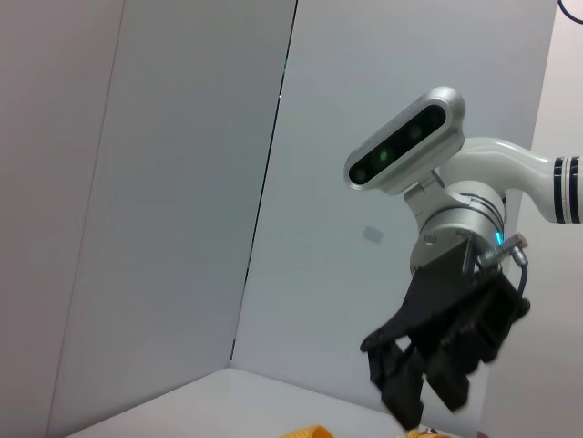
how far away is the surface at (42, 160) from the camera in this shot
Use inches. About 19.9 in
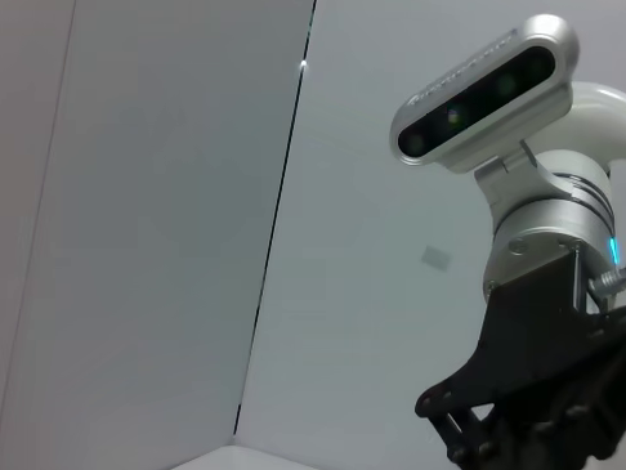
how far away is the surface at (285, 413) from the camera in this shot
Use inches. About 36.8 in
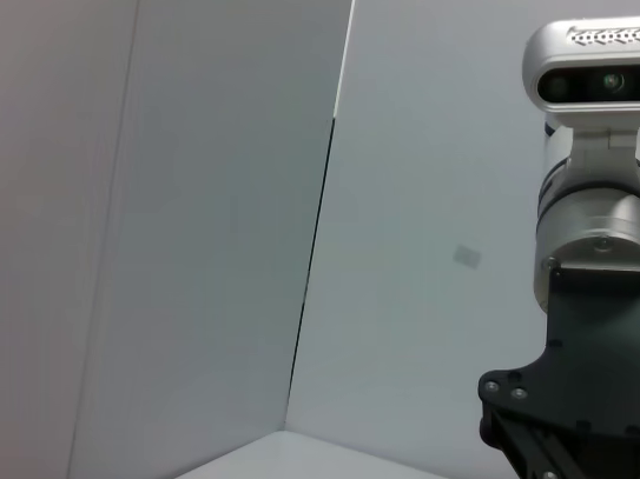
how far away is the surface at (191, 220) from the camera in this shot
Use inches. About 26.9 in
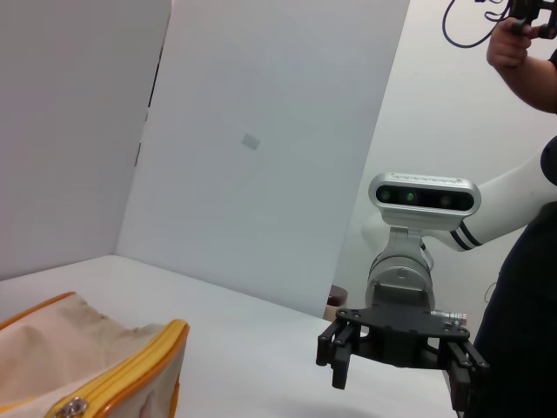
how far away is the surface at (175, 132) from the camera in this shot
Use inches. About 38.2 in
